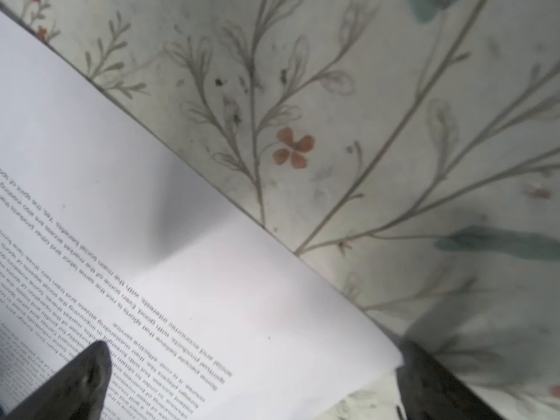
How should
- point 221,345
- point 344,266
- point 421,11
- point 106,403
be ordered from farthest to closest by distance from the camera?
point 106,403 > point 221,345 > point 344,266 > point 421,11

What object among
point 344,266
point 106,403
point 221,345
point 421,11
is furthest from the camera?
point 106,403

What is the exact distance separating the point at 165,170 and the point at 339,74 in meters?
0.063

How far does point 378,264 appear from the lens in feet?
0.300

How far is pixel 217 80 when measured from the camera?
0.082 meters

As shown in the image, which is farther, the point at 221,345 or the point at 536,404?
the point at 221,345

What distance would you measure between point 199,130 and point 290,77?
3.3 cm

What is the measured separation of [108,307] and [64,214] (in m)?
0.045

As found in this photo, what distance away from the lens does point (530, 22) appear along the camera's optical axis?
0.063 m

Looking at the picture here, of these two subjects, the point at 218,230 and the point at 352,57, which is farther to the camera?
the point at 218,230

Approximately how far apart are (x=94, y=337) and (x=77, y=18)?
0.136m

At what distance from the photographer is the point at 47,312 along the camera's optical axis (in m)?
0.145

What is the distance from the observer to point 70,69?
9.1cm

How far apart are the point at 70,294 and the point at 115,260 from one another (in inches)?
1.60

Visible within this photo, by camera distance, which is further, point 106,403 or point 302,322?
point 106,403

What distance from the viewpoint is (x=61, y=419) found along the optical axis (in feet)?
0.220

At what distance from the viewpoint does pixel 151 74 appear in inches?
3.38

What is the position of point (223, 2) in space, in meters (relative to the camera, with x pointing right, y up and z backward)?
(-0.016, 0.053, -0.074)

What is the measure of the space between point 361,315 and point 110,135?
10.5 centimetres

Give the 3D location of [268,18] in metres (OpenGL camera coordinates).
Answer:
(-0.003, 0.047, -0.073)

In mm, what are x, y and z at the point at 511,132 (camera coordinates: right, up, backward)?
(54, 17, -71)

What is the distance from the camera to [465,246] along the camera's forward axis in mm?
84

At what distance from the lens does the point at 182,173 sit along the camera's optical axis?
96 mm
